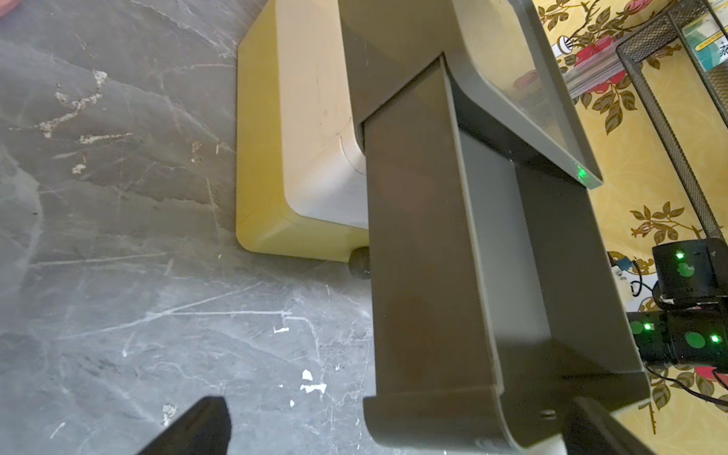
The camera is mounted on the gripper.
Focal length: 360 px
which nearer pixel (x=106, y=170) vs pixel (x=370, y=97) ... pixel (x=370, y=97)
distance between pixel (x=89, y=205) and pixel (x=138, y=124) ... 2.7 inches
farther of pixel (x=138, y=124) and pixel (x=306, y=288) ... pixel (x=306, y=288)
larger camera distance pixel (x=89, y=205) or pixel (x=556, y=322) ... pixel (x=556, y=322)
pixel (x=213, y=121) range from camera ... 12.2 inches
